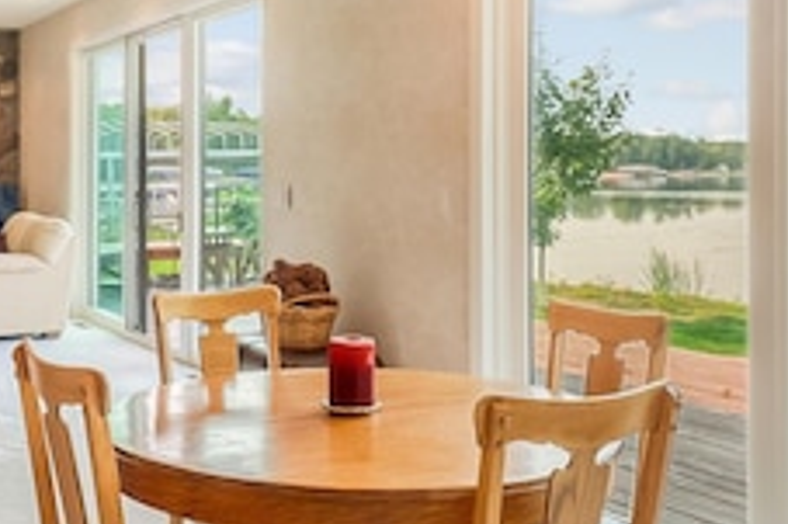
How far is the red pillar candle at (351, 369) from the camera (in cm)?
236.1
